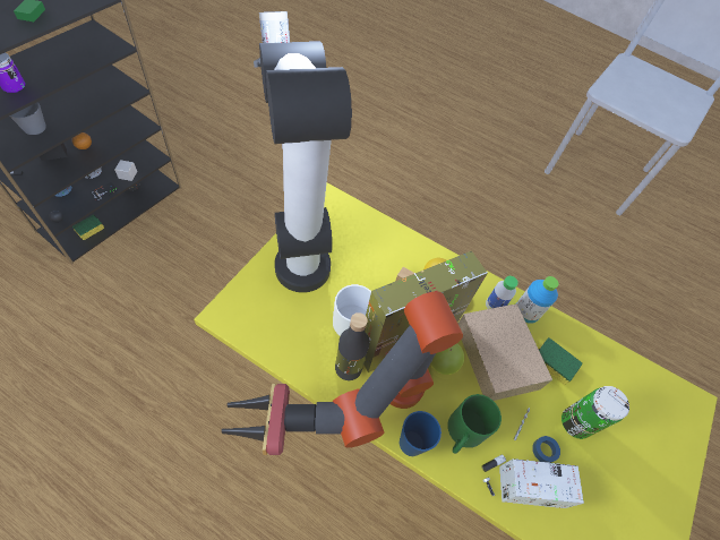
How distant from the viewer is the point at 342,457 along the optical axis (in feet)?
5.167

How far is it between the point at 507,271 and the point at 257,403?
1.462m

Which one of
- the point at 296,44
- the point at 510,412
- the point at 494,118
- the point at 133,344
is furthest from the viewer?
the point at 494,118

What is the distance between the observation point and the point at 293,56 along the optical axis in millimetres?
840

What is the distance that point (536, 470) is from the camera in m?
0.910

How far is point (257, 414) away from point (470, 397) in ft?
2.942

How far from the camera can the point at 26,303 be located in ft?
5.740

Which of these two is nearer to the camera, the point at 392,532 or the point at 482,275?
the point at 482,275

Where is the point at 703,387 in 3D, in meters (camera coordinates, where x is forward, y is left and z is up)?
(1.841, -1.303, -0.447)

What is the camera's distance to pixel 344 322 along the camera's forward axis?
1.035 metres

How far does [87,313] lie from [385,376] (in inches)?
55.57

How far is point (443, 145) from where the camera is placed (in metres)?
2.415

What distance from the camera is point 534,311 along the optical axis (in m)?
1.123

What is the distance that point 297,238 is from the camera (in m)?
1.006

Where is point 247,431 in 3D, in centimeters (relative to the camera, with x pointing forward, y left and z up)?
(79.6, 18.5, -26.5)

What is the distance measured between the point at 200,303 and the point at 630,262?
1817 millimetres

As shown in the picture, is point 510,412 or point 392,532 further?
point 392,532
